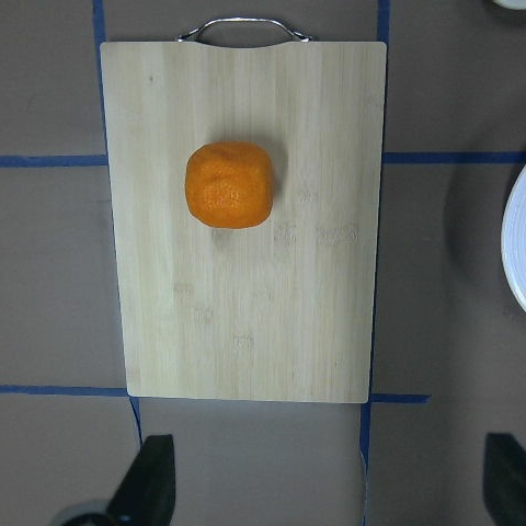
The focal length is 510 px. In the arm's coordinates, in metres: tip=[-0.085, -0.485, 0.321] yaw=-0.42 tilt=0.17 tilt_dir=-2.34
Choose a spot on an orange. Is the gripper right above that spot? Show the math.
Orange: pixel (228, 174)
Going straight down, the gripper lands at: (319, 238)
Error right in the picture ~ -0.071 m
Error up in the picture ~ 0.064 m
Picture right, in the arm's axes = (cos(yaw), sin(yaw)) = (cos(-0.42), sin(-0.42)) = (0.913, -0.408)
Picture up, in the arm's axes = (-sin(yaw), cos(yaw)) = (0.408, 0.913)
Move = error right * picture right + error up * picture up = -0.071 * (0.913, -0.408) + 0.064 * (0.408, 0.913) = (-0.039, 0.087) m
Target = tip + move = (-0.085, -0.485) + (-0.039, 0.087) = (-0.124, -0.398) m
Length of the move = sqrt((-0.039)**2 + 0.087**2) = 0.095 m
Lined up (within 0.02 m)? 0.095 >= 0.02, so no
